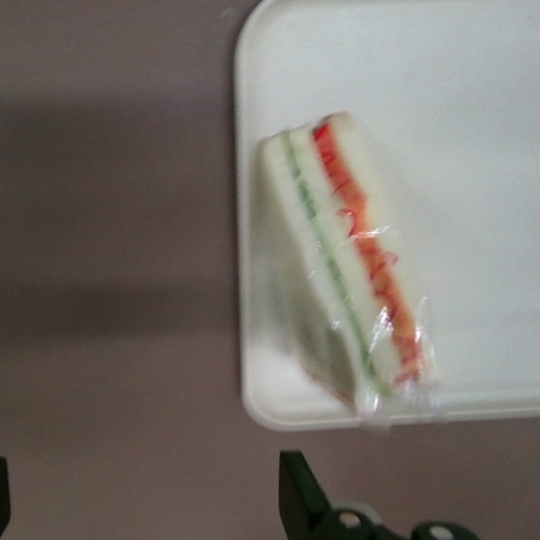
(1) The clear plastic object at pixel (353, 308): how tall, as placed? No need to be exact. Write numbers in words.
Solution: Ten centimetres.
